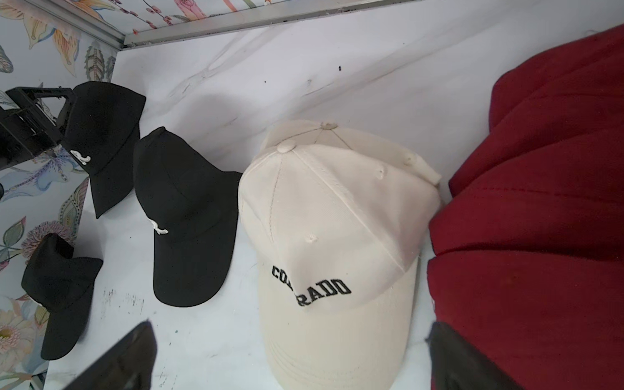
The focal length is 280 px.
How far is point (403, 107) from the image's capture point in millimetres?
282

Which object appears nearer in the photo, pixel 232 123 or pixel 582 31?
pixel 582 31

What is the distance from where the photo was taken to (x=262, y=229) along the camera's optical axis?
0.237 meters

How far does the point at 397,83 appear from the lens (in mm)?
287

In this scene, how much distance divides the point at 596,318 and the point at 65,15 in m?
0.802

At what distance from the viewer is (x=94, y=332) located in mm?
495

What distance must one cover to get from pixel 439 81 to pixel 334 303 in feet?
0.697

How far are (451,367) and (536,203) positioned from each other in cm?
11.0

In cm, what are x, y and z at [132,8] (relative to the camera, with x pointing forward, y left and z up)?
(48.7, 33.8, 32.6)

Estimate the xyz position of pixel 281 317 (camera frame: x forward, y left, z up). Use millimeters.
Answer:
(281, 31, -112)

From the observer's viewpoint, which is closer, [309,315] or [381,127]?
[309,315]

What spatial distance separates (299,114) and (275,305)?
0.203 meters

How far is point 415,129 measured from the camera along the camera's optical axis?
0.902 ft

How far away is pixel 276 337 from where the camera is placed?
0.943ft

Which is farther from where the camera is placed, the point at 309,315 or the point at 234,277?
the point at 234,277

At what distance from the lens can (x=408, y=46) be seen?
0.936 ft

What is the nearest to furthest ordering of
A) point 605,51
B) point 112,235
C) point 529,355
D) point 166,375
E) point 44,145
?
point 529,355
point 605,51
point 44,145
point 166,375
point 112,235

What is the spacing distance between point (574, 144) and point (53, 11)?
776 mm

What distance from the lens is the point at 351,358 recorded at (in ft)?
0.822

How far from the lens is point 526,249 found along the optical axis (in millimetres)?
158

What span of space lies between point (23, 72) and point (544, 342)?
79.1 cm

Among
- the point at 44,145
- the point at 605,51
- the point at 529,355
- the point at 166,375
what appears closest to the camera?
the point at 529,355

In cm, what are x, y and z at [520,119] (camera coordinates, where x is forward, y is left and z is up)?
(18.1, -12.7, 4.4)
